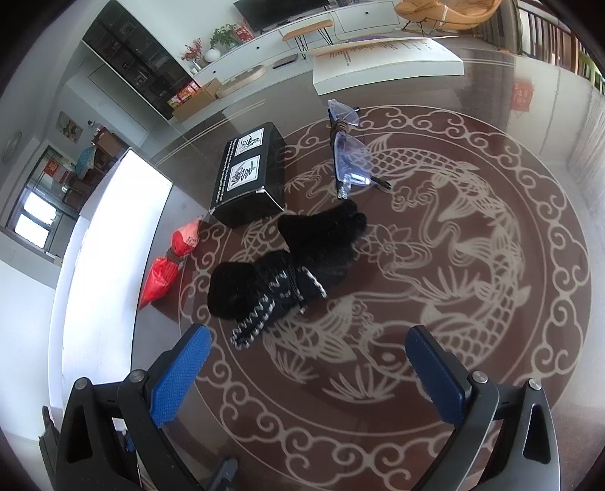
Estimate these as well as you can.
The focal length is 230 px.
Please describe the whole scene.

A gripper with two jaws reaches over a shiny brown table decorated with a round pattern of fish and scrolls. On the table are a fuzzy black item with sparkly silver trim, a black box, a pair of glasses, a red wrapped item and some white box-like objects. A living area with white cabinets, a screen and plants is visible behind.

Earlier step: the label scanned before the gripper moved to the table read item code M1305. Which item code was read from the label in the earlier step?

The item code read earlier was M1305.

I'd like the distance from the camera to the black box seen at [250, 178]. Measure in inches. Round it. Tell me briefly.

Looks like 7 inches.

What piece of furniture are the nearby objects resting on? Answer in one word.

Table

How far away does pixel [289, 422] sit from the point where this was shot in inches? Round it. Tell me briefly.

About 5 inches.

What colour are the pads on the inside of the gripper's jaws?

The pads are blue.

